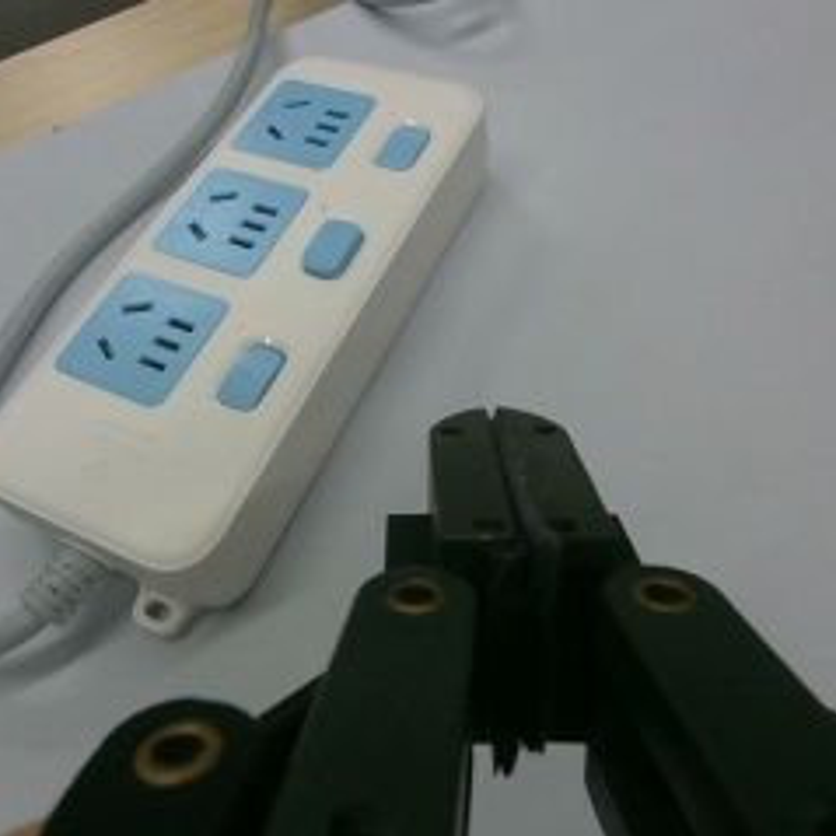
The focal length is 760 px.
the power strip, width
Reply in plain English.

7.7 cm wide.

